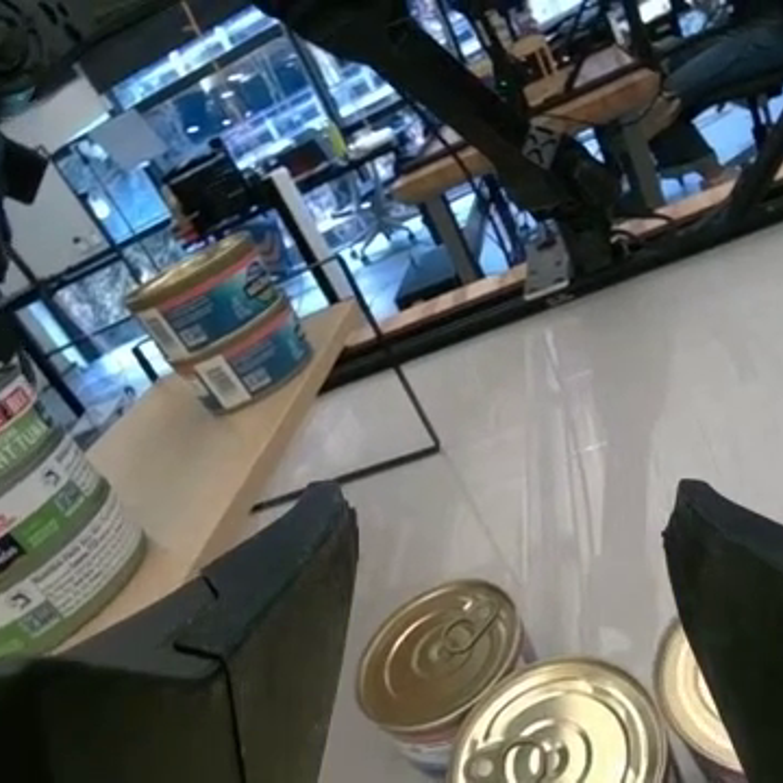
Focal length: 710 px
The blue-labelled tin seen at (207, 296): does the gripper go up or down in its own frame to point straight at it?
down
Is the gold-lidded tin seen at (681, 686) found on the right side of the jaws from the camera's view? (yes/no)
yes
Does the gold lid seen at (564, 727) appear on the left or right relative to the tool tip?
right
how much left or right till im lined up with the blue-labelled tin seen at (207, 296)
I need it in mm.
left by 146mm
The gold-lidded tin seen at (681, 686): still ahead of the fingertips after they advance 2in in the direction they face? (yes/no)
yes
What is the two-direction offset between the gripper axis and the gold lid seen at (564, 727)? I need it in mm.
right by 36mm and down by 156mm
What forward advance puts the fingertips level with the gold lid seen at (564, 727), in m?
roughly 0.114m
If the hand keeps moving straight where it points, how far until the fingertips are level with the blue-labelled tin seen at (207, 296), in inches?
roughly 11.7in
